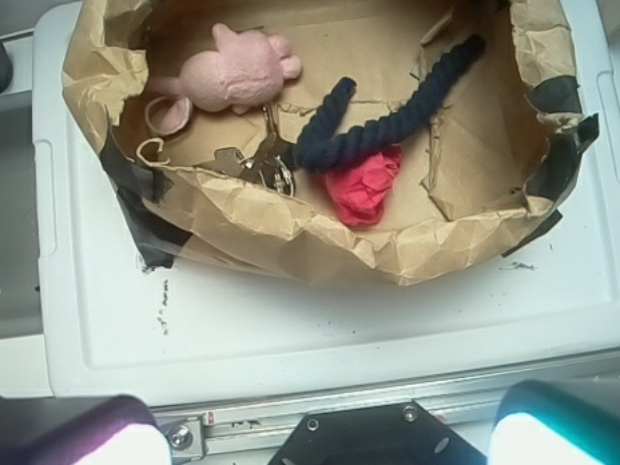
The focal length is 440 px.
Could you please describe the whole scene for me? An open, crumpled paper container patched with dark tape sits on a white plastic surface. Inside it are a pink soft toy, a bunch of keys, a dark twisted rope and a crumpled reddish-pink item. Parts of the gripper and a metal rail are visible near the bottom of the view.
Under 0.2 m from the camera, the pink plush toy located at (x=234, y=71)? nope
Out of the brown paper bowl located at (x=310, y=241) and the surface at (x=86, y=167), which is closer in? the brown paper bowl located at (x=310, y=241)
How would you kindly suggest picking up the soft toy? Grip it gently around the body.
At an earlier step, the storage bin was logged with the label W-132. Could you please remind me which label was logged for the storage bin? The storage bin was logged with the label W-132.
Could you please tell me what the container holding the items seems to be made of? It seems to be made of brown paper.
